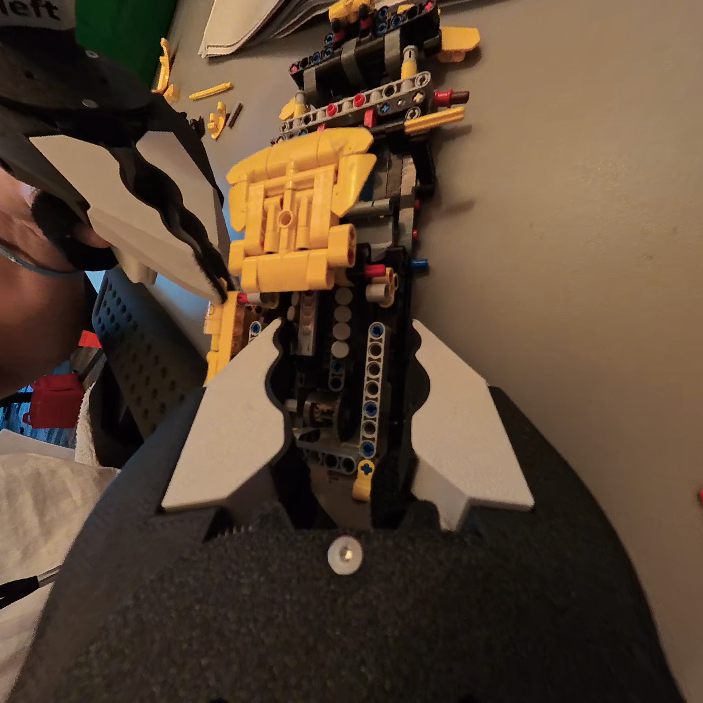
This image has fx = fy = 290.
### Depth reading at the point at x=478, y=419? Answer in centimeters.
About 8 centimetres

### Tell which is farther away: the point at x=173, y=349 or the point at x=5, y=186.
The point at x=173, y=349

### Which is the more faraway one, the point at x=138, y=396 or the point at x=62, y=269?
The point at x=138, y=396

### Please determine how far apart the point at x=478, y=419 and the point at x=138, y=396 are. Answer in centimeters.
About 32 centimetres

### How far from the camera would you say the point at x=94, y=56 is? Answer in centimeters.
About 16 centimetres

